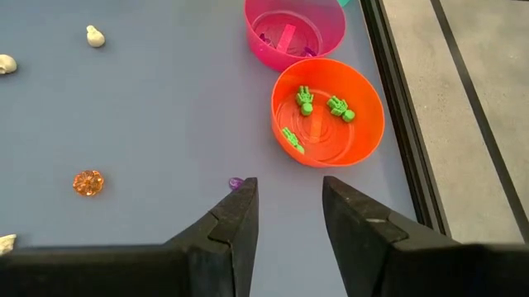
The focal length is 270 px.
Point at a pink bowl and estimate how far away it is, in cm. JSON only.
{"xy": [273, 49], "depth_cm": 28.4}
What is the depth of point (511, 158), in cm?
136.4
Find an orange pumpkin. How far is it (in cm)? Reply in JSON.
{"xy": [88, 181], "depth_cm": 24.0}
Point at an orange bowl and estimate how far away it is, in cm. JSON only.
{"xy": [363, 131], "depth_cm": 29.3}
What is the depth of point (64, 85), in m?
0.27
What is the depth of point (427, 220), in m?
0.28
